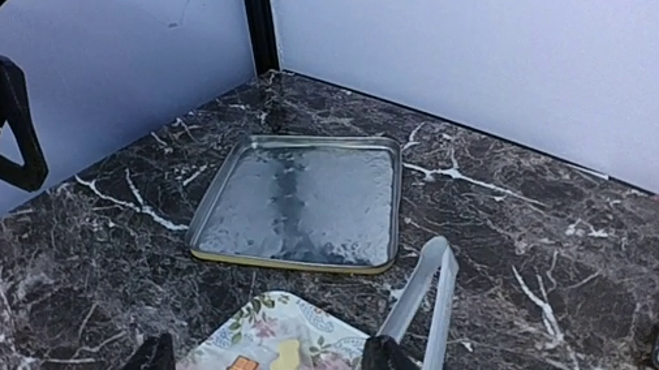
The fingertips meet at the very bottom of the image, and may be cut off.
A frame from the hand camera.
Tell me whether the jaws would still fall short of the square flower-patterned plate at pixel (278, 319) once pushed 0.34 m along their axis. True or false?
false
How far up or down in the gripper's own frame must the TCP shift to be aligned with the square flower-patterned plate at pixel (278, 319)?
down by 0.168 m
